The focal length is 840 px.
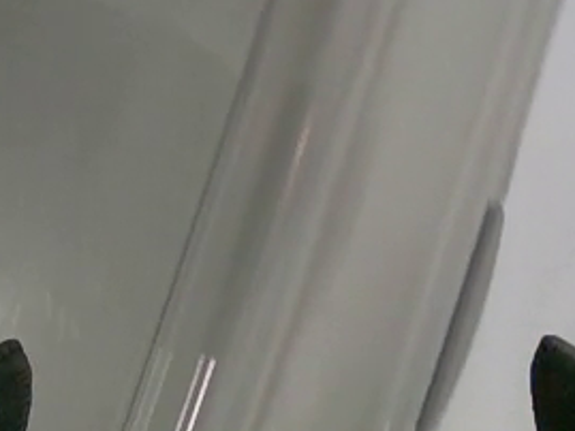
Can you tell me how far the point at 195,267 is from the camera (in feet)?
1.100

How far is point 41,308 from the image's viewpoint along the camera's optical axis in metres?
0.296

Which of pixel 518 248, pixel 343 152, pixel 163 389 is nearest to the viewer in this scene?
pixel 163 389

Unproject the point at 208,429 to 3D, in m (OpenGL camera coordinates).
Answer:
(-0.034, -0.090, -0.350)

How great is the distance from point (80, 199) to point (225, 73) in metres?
0.079

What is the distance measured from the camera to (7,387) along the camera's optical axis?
0.445 feet

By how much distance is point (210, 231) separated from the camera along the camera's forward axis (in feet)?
1.108

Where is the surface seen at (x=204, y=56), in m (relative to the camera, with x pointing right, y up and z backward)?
(-0.033, 0.063, -0.328)

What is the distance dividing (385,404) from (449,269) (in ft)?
0.257

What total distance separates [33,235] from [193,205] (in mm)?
67

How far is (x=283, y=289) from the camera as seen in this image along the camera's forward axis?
36.6 centimetres

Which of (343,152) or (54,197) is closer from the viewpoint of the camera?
(54,197)

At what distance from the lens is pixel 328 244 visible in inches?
15.09

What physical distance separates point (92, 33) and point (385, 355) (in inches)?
8.54

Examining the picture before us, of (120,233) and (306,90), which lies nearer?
(120,233)

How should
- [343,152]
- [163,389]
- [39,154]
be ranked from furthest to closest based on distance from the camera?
[343,152] > [163,389] > [39,154]

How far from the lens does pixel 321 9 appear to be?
14.33 inches

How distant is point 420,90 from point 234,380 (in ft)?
0.547

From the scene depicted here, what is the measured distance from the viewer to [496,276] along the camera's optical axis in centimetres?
46.7

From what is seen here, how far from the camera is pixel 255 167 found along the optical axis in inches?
13.76

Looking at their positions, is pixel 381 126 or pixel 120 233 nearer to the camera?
pixel 120 233

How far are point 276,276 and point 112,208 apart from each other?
86mm

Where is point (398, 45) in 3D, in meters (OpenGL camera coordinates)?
(0.052, 0.081, -0.396)
